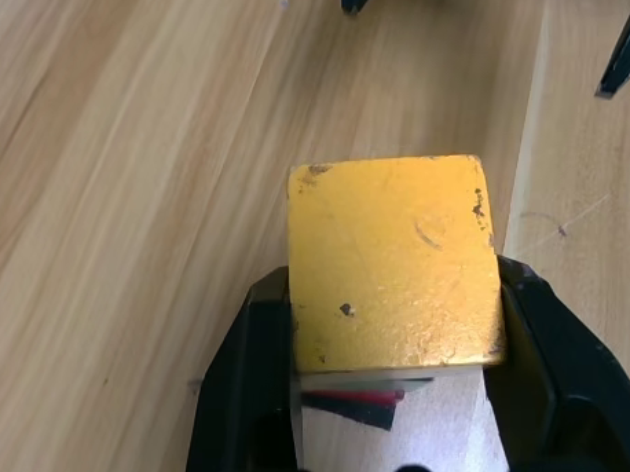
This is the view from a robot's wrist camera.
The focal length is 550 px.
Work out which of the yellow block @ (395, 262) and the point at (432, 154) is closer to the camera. yellow block @ (395, 262)
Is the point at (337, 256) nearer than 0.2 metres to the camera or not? yes
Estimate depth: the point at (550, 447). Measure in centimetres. 8.5
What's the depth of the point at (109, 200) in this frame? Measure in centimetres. 25.9
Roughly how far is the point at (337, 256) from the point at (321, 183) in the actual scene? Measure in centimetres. 1.6
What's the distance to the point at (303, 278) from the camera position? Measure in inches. 4.2
